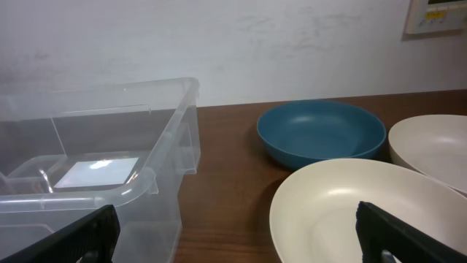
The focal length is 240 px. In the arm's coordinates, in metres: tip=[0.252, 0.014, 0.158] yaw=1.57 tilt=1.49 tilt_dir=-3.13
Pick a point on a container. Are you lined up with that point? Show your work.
Container: pixel (102, 158)
Going straight down, the gripper lands: below the image
Error right in the image: about -0.270 m
Error up in the image: about 0.304 m
Image right, in the arm's axes = (cos(yaw), sin(yaw)) = (cos(1.57), sin(1.57)) = (0.001, 1.000)
Image up, in the arm's axes = (-sin(yaw), cos(yaw)) = (-1.000, 0.001)
Move = error right * image right + error up * image up = -0.270 * (0.001, 1.000) + 0.304 * (-1.000, 0.001) = (-0.304, -0.270) m
Target = tip + move = (0.252, 0.014) + (-0.304, -0.270) = (-0.052, -0.256) m
Length of the move = sqrt((-0.304)^2 + (-0.270)^2) = 0.407 m
Lined up (within 0.02 m)? 0.407 >= 0.02, so no
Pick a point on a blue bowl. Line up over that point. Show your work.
Blue bowl: pixel (320, 135)
Going straight down, the gripper lands: below the image
Error right in the image: about 0.152 m
Error up in the image: about 0.327 m
Image right, in the arm's axes = (cos(yaw), sin(yaw)) = (cos(1.57), sin(1.57)) = (0.001, 1.000)
Image up, in the arm's axes = (-sin(yaw), cos(yaw)) = (-1.000, 0.001)
Move = error right * image right + error up * image up = 0.152 * (0.001, 1.000) + 0.327 * (-1.000, 0.001) = (-0.327, 0.152) m
Target = tip + move = (0.252, 0.014) + (-0.327, 0.152) = (-0.075, 0.166) m
Length of the move = sqrt((-0.327)^2 + 0.152^2) = 0.361 m
Already lined up (within 0.02 m)? 0.361 >= 0.02, so no
